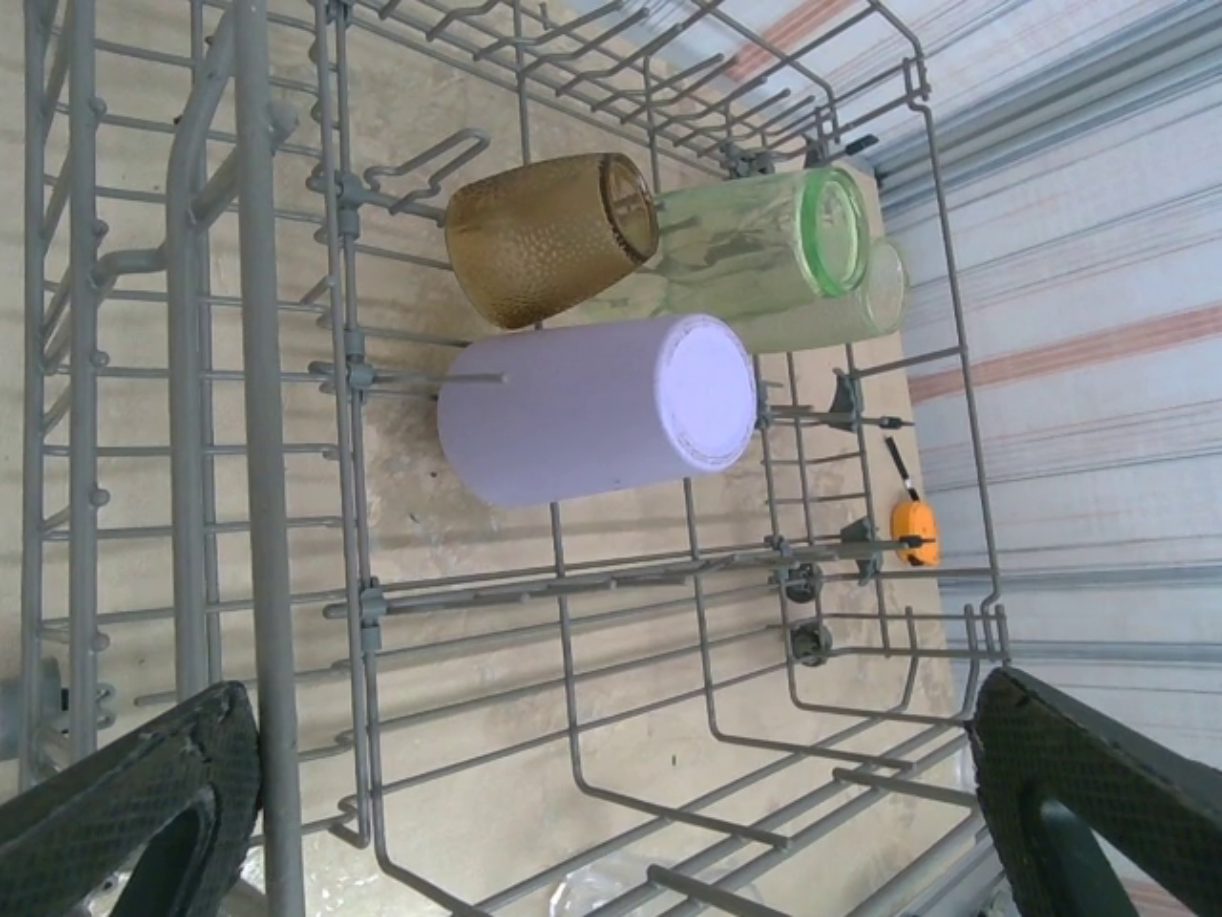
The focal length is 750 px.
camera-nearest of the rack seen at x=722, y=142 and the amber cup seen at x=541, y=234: the amber cup
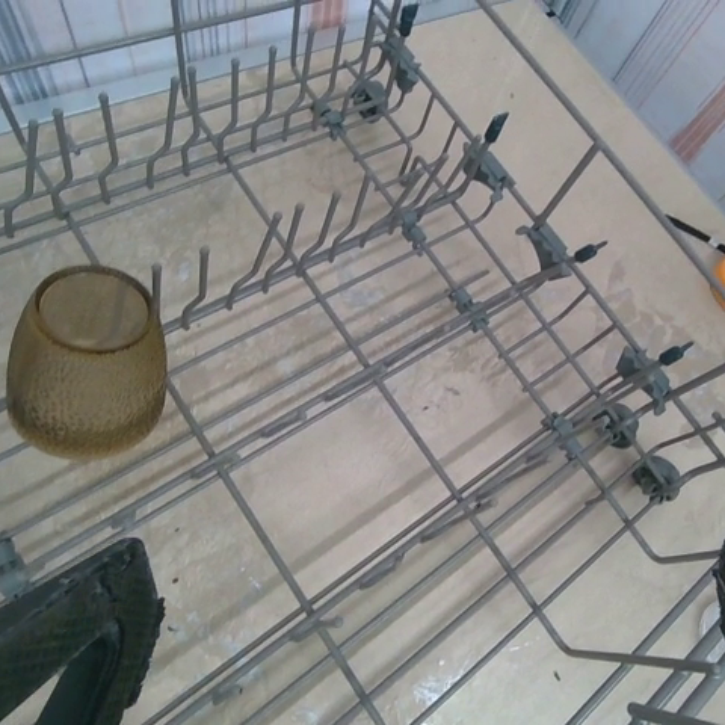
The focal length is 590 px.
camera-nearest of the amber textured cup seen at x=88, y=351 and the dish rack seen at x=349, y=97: the amber textured cup
